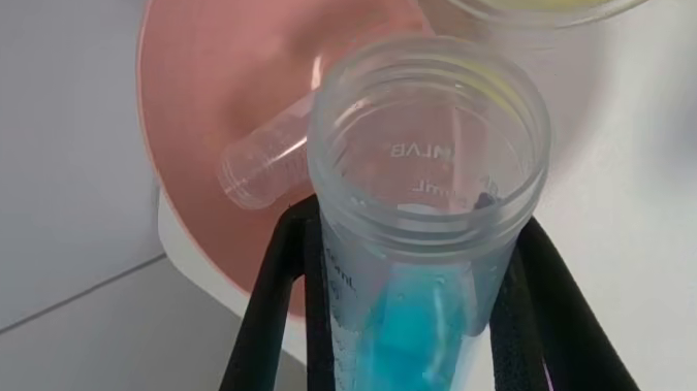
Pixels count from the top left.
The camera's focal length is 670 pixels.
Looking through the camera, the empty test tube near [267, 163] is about 29.2 cm away.
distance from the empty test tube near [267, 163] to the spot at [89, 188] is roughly 13.2 cm
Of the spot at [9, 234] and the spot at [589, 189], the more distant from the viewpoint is the spot at [9, 234].
